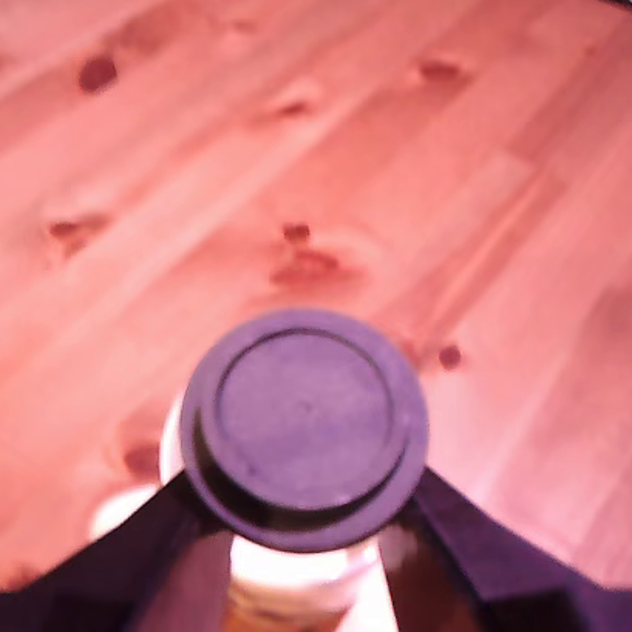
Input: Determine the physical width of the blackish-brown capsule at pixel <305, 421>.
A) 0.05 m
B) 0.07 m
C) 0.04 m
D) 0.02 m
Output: C)
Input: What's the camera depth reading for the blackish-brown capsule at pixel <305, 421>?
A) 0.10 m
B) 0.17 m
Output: A)
